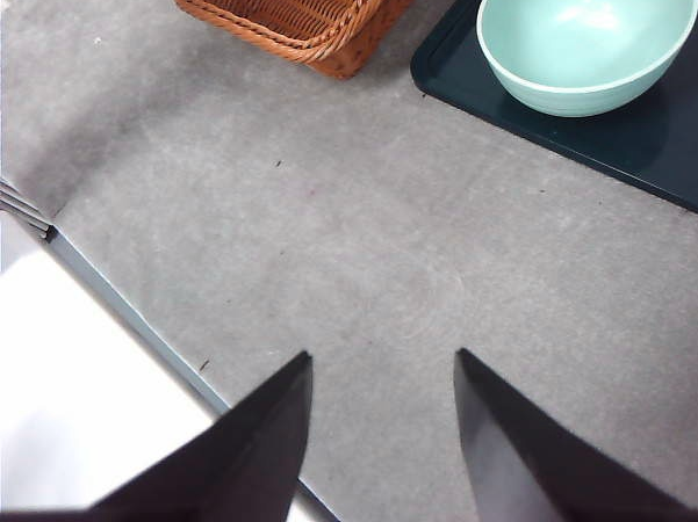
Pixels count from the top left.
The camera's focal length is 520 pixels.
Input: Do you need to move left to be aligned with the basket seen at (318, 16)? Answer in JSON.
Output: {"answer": true}
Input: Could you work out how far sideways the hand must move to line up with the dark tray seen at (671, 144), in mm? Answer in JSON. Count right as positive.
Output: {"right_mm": 172}
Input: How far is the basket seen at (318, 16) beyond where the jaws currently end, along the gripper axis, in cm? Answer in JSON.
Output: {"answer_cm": 38.1}
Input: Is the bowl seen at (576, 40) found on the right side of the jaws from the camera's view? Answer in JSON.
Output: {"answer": true}
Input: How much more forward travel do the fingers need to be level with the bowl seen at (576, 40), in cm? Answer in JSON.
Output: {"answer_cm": 27.9}
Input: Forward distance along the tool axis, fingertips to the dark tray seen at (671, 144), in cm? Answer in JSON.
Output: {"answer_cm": 20.8}
